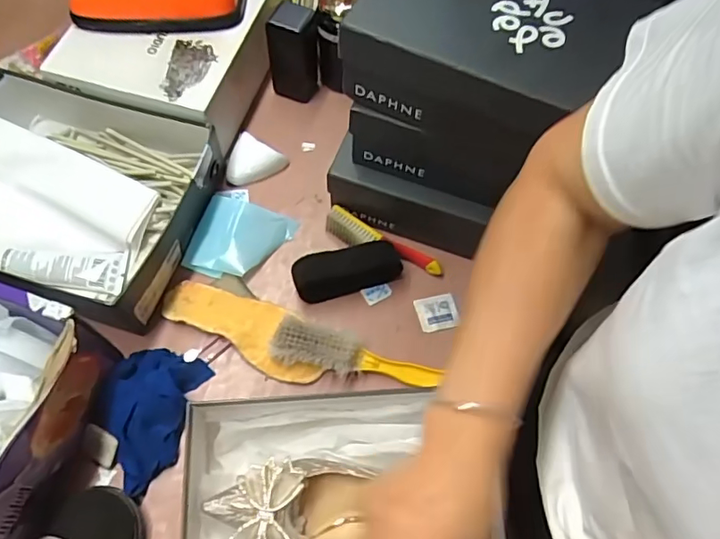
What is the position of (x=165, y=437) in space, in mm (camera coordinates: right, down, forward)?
(-207, 179, 564)

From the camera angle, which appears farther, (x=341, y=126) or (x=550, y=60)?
(x=341, y=126)

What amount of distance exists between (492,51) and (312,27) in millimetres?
325

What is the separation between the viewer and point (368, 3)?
477 mm

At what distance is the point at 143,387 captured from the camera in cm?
56.0

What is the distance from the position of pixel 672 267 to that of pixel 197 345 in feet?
1.674

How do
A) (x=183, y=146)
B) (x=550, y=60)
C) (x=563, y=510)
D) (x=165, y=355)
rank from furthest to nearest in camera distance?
(x=183, y=146) → (x=165, y=355) → (x=550, y=60) → (x=563, y=510)

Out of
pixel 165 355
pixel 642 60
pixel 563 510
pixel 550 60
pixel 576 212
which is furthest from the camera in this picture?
pixel 165 355

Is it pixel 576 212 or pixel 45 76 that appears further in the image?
pixel 45 76

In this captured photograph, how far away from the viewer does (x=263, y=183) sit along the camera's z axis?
0.725 meters

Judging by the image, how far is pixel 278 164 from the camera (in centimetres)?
72.0

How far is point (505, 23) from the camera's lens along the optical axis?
476 mm

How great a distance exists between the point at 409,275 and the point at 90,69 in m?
0.470

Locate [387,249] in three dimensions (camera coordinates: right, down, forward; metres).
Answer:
(0.033, -0.024, 0.640)

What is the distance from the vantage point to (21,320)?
51.8 cm

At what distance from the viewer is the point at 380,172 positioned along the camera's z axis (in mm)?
627

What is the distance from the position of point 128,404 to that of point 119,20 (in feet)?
1.551

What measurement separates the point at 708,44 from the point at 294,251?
0.514m

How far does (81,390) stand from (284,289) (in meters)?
0.251

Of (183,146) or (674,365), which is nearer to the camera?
(674,365)

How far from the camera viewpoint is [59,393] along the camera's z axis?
1.623ft

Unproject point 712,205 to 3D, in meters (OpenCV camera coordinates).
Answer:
(0.172, -0.031, 0.267)

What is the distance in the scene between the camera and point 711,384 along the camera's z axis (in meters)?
0.224
